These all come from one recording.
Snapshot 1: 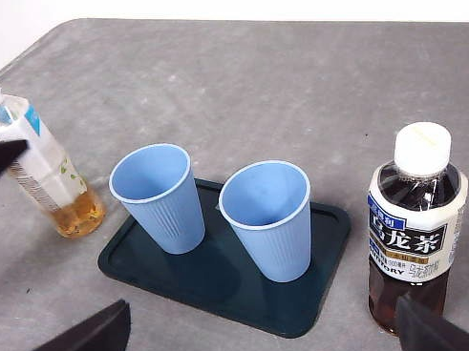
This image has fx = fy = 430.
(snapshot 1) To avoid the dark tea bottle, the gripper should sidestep left.
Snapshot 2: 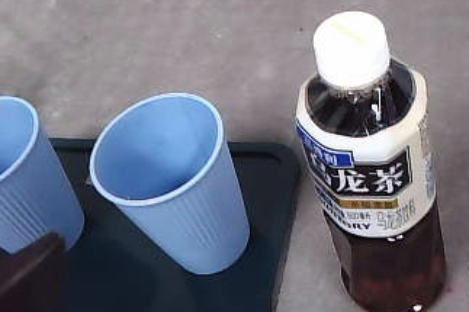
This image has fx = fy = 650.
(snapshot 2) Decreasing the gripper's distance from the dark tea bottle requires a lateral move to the right.
